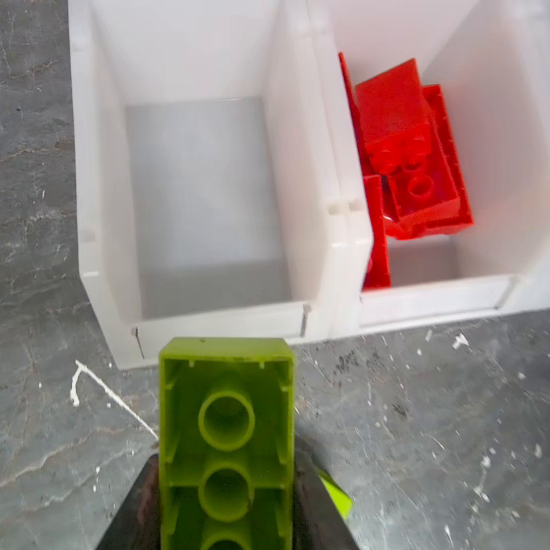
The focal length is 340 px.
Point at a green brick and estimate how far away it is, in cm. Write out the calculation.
Location: (224, 378)
Endpoints: (159, 471), (293, 471)
Apparent span = 293 - 159 = 134 px
Actual span ~ 3.0 cm
Distance = focal length * actual span / apparent span = 340 * 3.0 / 134 = 7.6 cm
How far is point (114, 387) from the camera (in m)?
0.213
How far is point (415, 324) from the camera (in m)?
0.198
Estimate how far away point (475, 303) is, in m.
0.198
